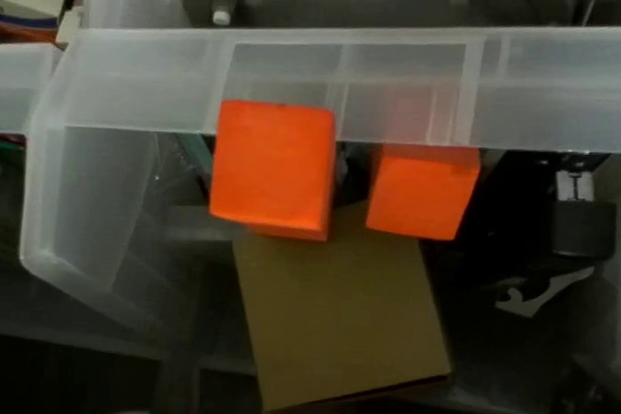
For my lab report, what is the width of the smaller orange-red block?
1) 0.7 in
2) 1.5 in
2)
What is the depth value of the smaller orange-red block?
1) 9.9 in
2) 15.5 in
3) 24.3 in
1)
